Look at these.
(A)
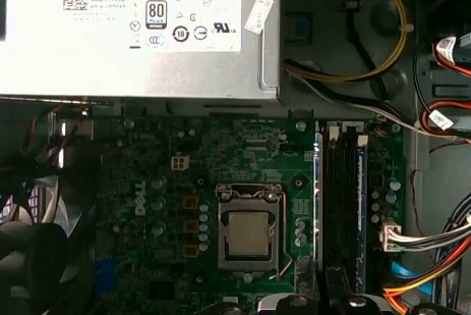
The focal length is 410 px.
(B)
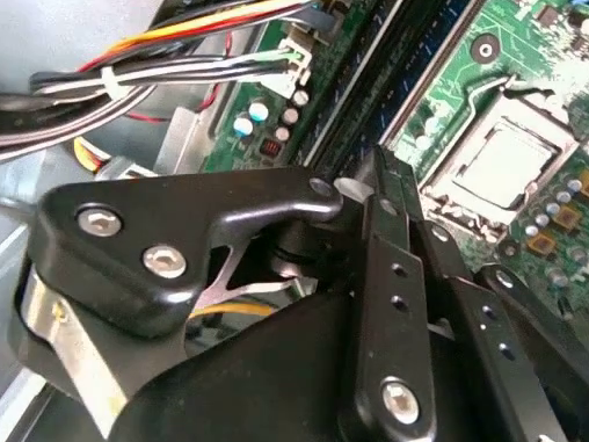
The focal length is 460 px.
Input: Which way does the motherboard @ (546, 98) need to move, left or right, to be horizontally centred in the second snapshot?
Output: left
